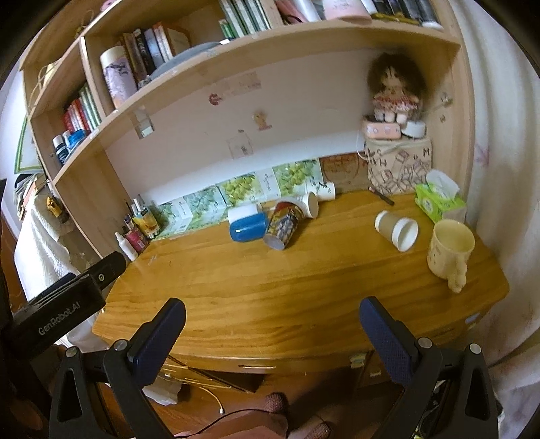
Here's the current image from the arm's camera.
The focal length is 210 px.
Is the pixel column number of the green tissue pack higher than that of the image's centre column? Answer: yes
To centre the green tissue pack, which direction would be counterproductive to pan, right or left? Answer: left
